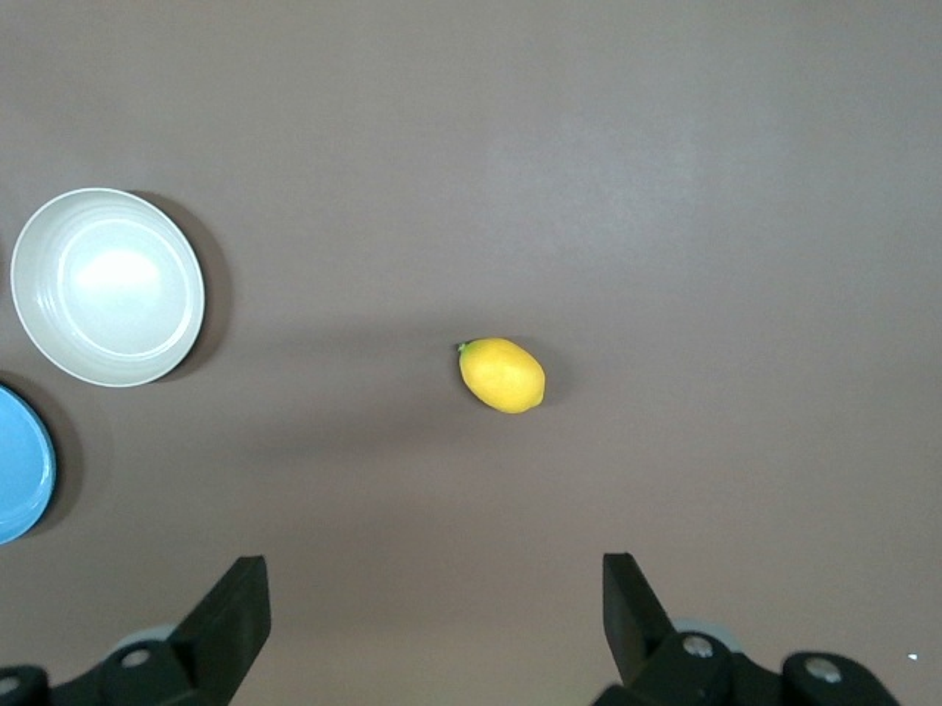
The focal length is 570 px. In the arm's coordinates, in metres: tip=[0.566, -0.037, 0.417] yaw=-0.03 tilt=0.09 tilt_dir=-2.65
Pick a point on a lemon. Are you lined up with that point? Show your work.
Lemon: at (502, 374)
Going straight down, the gripper lands at: (490, 355)
Offset right in the picture ≈ 0.012 m
Offset up in the picture ≈ -0.017 m
Picture right, in the arm's axes = (cos(yaw), sin(yaw)) = (cos(-0.03), sin(-0.03)) = (1.000, -0.030)
Picture up, in the arm's axes = (-sin(yaw), cos(yaw)) = (0.030, 1.000)
Move = offset right × picture right + offset up × picture up = 0.012 × (1.000, -0.030) + (-0.017) × (0.030, 1.000) = (0.011, -0.017) m
Goal = tip + move = (0.566, -0.037) + (0.011, -0.017) = (0.577, -0.054) m
Length of the move = √(0.011² + (-0.017)²) = 0.02025 m
Lined up (within 0.02 m)? 0.02025 ≥ 0.02, so no
